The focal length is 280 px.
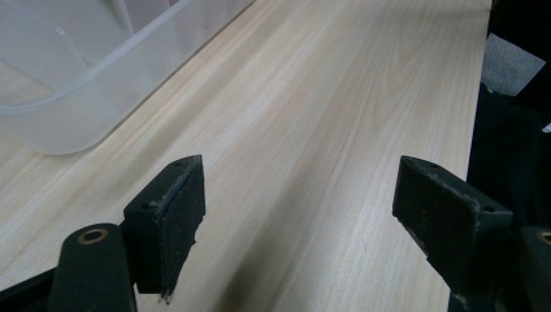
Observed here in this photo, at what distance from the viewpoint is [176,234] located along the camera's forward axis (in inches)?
2.91

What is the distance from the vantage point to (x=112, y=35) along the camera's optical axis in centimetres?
17.8

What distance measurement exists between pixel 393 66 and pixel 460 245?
194 mm

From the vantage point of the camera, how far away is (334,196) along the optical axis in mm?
166

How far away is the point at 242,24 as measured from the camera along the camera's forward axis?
0.711ft

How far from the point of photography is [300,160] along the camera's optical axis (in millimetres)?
172

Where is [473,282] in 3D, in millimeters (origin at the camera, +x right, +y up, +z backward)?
(47, -30, -66)

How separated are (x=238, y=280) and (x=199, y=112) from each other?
9.9 cm

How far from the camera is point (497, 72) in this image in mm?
1370

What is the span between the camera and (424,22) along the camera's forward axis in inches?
10.64

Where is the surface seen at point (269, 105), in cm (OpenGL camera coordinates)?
(-0.4, 3.3, -18.6)

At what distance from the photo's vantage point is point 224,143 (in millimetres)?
167

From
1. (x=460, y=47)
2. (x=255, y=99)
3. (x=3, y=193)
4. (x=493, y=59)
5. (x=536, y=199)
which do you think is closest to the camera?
(x=3, y=193)

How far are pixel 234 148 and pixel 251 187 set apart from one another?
26 mm

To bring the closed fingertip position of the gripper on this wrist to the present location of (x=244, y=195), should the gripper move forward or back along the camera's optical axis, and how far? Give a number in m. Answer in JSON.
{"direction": "forward", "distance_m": 0.041}

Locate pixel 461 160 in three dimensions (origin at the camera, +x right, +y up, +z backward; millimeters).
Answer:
(132, -3, -199)

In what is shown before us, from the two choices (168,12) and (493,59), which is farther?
(493,59)

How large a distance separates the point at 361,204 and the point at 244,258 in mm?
75

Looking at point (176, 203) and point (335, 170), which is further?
point (335, 170)

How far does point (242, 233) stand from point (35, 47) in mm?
163

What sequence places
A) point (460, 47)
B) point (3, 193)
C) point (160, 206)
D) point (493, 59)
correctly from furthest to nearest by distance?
point (493, 59)
point (460, 47)
point (3, 193)
point (160, 206)

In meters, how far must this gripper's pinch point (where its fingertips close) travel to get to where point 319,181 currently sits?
0.057

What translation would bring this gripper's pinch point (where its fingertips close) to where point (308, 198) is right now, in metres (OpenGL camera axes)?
(0.009, -0.017, -0.048)

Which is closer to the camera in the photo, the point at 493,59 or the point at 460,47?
the point at 460,47

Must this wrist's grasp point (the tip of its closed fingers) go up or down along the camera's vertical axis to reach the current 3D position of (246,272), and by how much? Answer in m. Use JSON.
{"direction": "down", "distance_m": 0.049}

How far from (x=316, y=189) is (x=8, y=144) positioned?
16.2 centimetres

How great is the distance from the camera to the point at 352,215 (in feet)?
0.534
